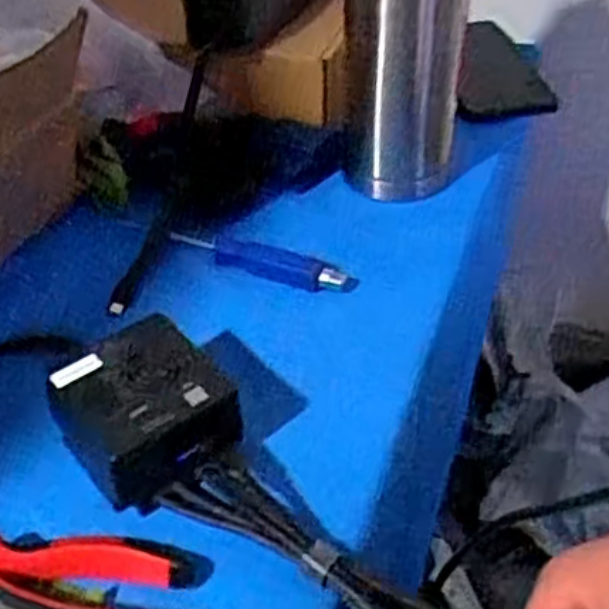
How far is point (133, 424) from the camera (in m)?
0.429
